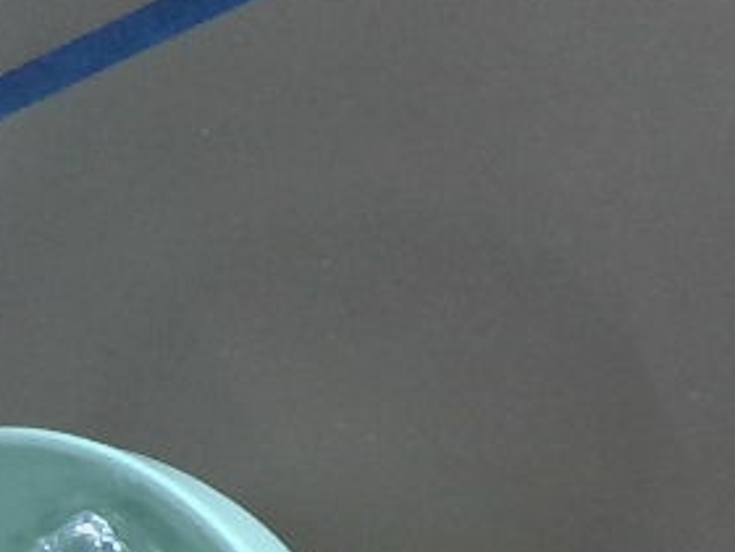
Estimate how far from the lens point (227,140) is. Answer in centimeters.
27.9 centimeters

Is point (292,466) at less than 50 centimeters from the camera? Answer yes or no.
Yes

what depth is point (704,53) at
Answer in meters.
0.239 meters

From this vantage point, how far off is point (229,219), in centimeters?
27.7 centimeters

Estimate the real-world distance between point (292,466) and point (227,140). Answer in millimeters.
74 millimeters

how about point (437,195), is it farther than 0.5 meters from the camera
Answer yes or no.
No

